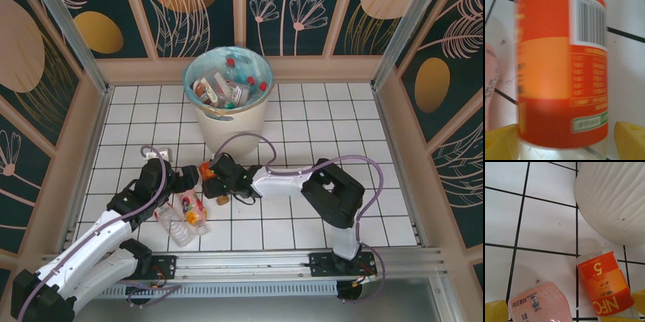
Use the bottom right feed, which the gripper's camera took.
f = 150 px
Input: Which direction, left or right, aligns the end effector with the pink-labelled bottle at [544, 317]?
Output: left
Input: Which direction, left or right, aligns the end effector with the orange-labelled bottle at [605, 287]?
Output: right
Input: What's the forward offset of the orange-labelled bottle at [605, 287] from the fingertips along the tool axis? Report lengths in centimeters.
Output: about 8.6 cm
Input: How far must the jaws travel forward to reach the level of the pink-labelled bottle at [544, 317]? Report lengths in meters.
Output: about 0.036 m
